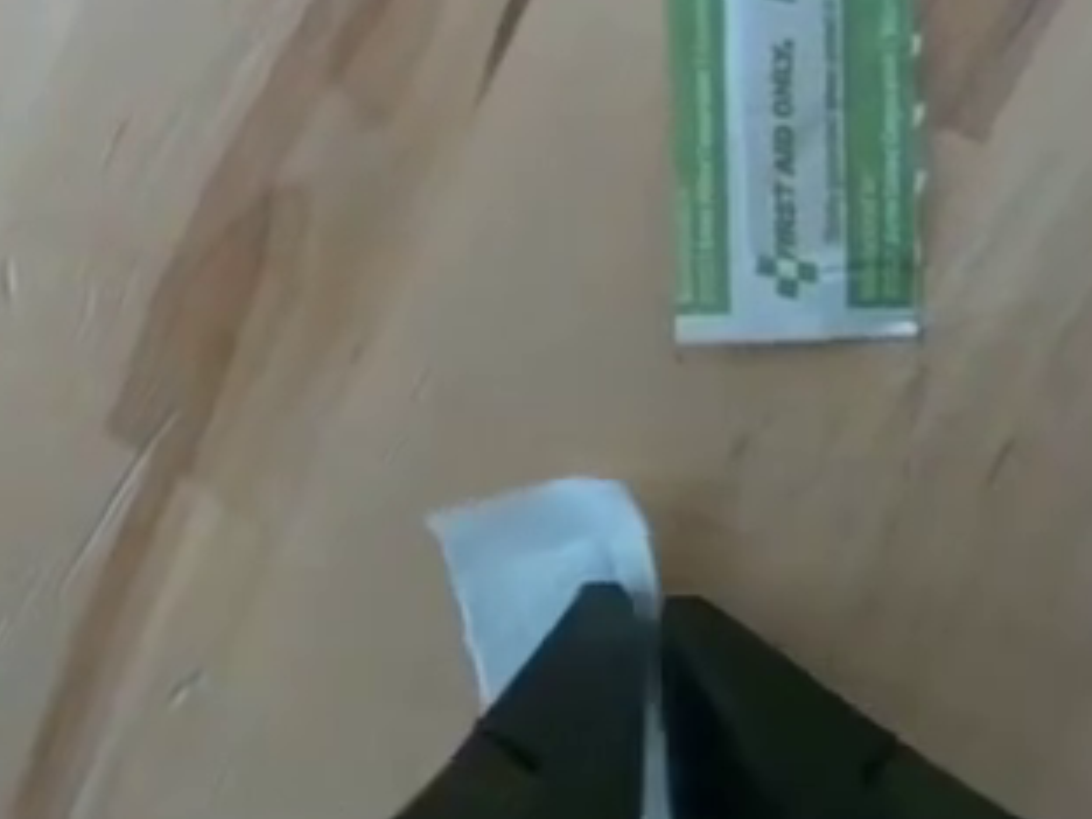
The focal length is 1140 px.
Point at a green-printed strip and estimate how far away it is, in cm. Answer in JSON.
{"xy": [796, 68], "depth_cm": 10.1}
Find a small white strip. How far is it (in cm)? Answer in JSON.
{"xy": [551, 558], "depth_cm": 11.1}
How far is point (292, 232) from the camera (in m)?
0.11
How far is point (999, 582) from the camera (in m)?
0.10
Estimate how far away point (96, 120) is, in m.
0.12
